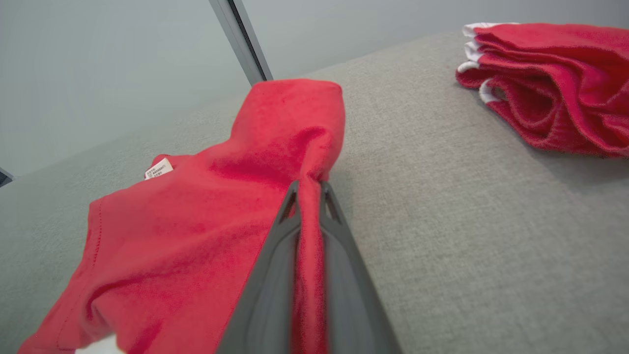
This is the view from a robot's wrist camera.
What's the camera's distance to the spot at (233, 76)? 64.1 cm or so.
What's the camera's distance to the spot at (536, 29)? 18.1 cm or so.
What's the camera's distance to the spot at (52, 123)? 68.7 cm or so.
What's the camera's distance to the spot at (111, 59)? 58.3 cm or so.
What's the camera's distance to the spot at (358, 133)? 21.2 cm or so.
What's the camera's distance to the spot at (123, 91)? 64.0 cm or so.
